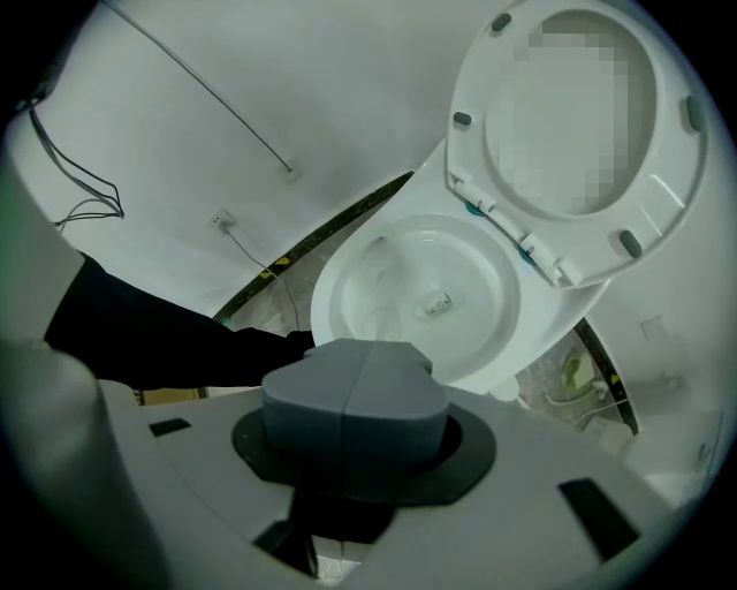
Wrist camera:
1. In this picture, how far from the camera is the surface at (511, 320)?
25.0 centimeters.
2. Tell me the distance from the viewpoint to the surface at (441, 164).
31.2 centimeters.
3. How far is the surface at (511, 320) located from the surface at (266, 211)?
85.9 centimeters.
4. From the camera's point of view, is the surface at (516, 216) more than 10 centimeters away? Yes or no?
Yes.
